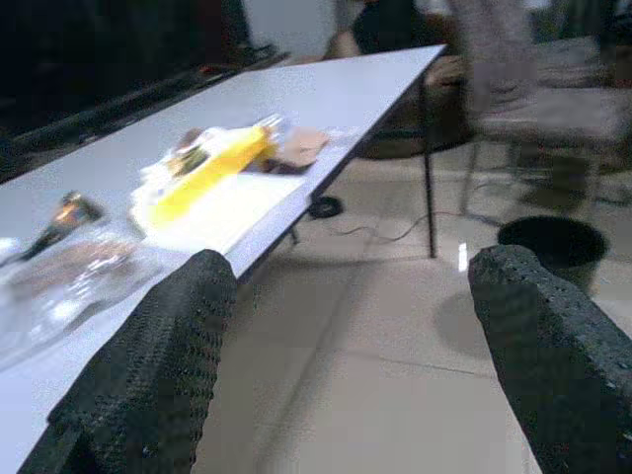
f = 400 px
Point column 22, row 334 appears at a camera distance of 326 mm.
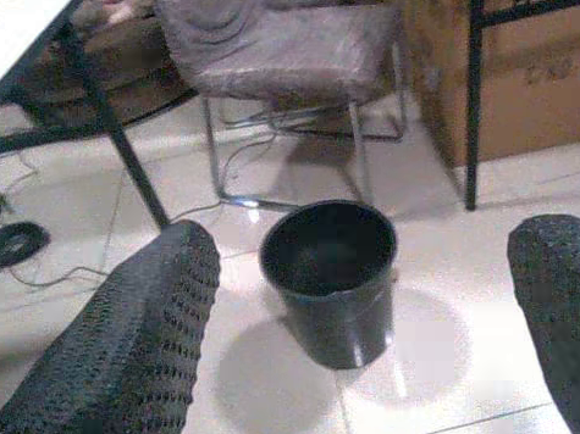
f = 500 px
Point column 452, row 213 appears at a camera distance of 1151 mm.
